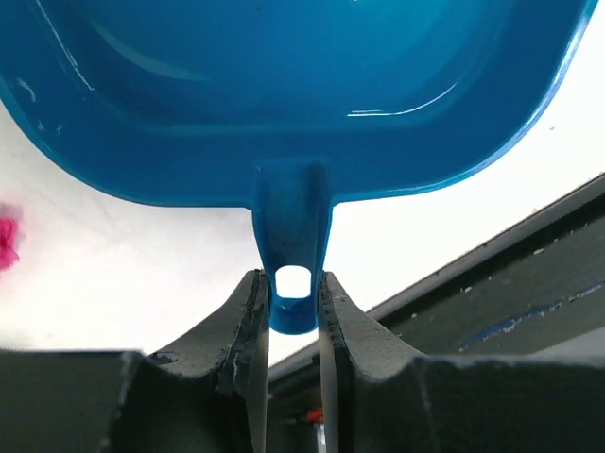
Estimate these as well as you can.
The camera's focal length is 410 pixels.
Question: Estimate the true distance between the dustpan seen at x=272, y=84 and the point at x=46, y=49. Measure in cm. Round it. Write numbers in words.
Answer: six centimetres

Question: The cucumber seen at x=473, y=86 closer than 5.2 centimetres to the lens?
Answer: not in this picture

